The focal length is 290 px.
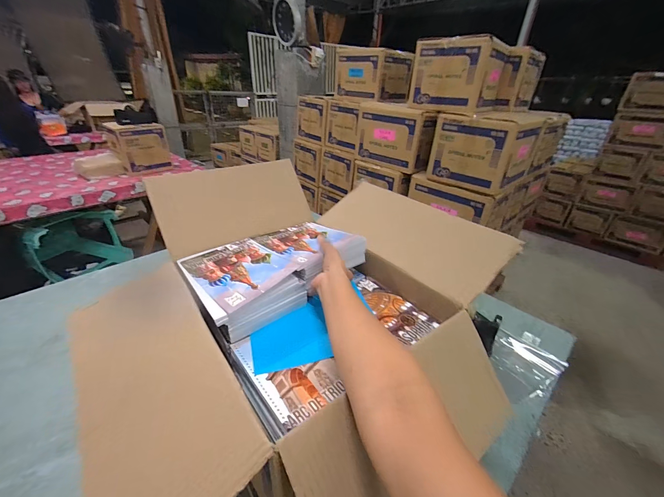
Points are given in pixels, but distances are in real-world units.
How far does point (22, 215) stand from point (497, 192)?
8.057 ft

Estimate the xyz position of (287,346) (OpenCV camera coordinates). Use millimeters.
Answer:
(-71, 155, 460)

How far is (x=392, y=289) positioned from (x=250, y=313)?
27.9cm

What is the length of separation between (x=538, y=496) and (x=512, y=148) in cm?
152.6

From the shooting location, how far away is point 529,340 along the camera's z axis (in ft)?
2.62

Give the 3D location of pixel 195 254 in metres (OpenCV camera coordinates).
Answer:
(-0.270, 0.012, 0.577)

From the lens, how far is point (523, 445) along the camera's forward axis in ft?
1.87

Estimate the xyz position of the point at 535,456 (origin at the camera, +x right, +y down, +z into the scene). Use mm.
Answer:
(947, 967, 1355)

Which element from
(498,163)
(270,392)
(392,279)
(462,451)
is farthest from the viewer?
(498,163)

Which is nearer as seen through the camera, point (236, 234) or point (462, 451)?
point (462, 451)

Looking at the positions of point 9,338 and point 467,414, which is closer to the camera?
point 467,414

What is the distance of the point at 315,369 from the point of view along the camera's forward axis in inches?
16.56

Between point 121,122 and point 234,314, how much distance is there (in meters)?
2.19

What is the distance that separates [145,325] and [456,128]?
1441mm

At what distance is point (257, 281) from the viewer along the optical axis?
19.13 inches

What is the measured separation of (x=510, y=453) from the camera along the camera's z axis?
1.795ft

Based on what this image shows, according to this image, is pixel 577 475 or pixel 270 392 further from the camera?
pixel 577 475

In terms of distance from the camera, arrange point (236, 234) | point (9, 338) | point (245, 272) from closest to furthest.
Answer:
point (245, 272) < point (236, 234) < point (9, 338)

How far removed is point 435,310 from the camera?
0.50 meters

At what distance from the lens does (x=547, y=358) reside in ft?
2.40

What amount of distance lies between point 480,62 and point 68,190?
2.44 meters

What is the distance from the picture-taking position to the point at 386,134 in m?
1.68

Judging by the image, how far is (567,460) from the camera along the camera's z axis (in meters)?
1.34
